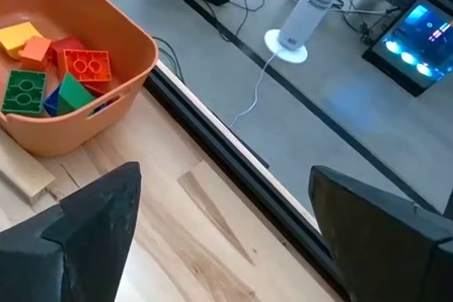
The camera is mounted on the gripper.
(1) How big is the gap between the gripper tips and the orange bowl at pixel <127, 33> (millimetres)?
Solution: 250 mm.
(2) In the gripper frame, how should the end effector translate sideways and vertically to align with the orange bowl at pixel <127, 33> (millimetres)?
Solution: Left by 79 mm and up by 23 mm.
